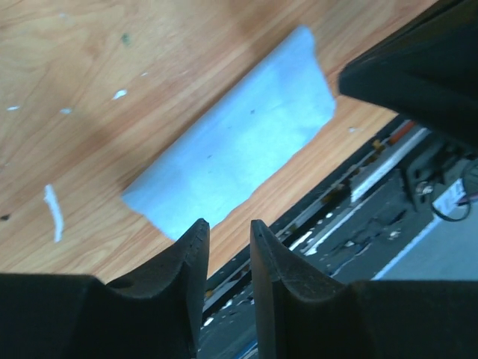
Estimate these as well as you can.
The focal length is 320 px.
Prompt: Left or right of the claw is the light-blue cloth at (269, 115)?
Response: Right

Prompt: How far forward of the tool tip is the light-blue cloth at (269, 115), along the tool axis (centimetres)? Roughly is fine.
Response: 8 cm

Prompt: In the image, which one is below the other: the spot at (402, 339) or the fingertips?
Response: The spot at (402, 339)

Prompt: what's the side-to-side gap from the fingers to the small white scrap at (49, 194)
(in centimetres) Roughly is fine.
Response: 9 cm to the left

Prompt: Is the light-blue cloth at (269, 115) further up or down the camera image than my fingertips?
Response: Up

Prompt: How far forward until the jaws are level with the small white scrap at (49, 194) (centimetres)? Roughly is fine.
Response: 2 cm

